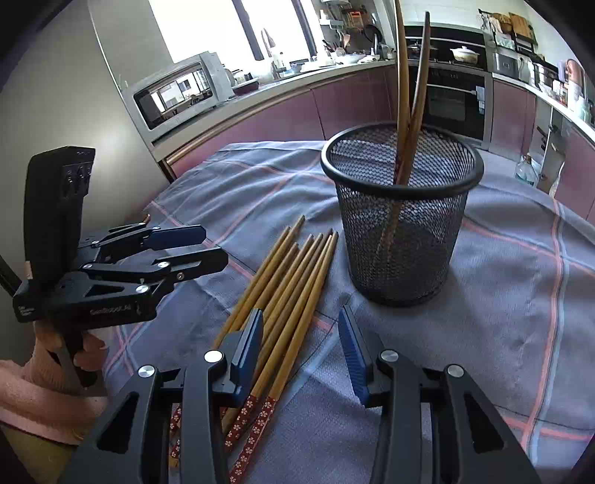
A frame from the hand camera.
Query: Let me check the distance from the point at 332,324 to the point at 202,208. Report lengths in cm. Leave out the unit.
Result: 26.5
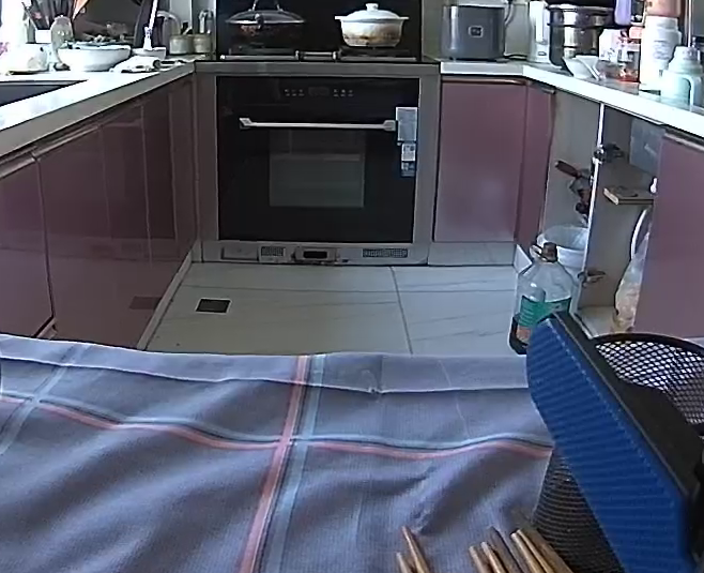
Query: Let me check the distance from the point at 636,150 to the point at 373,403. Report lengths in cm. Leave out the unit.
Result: 144.6
